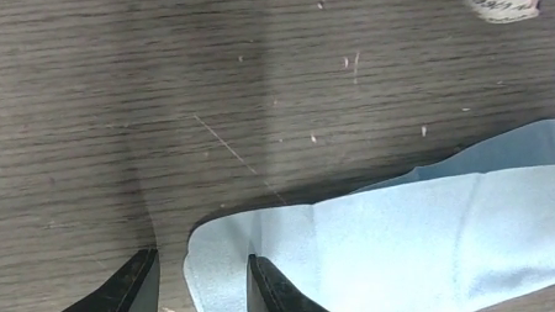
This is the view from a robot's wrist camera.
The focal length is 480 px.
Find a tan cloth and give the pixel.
Not in frame.
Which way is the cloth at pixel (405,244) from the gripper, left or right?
right
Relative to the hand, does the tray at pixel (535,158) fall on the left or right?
Not in this picture.
